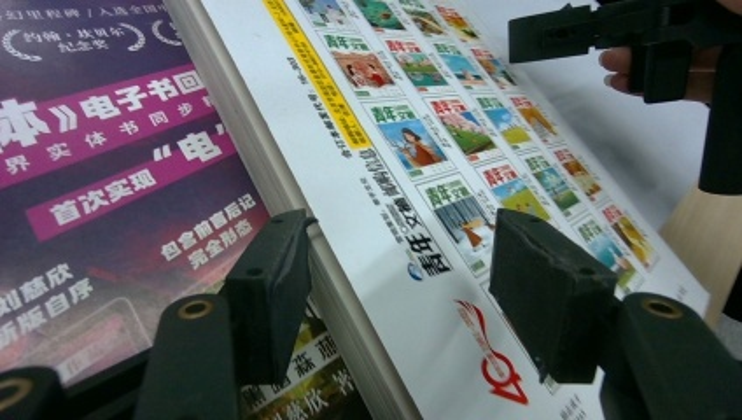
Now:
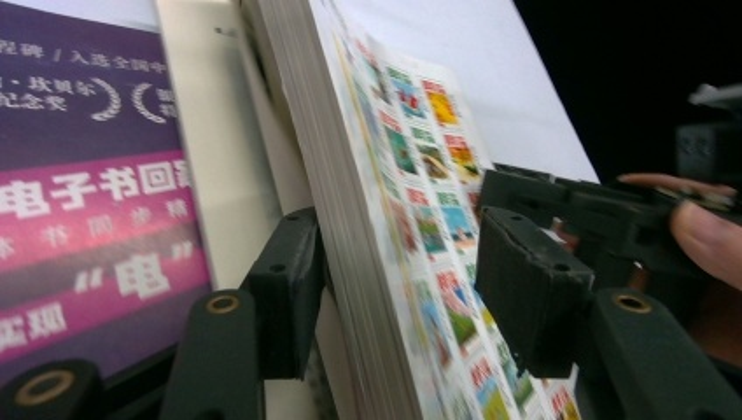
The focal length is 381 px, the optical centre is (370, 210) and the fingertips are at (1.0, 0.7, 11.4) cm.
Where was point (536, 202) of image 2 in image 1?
[563, 29]
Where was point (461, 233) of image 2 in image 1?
[468, 75]
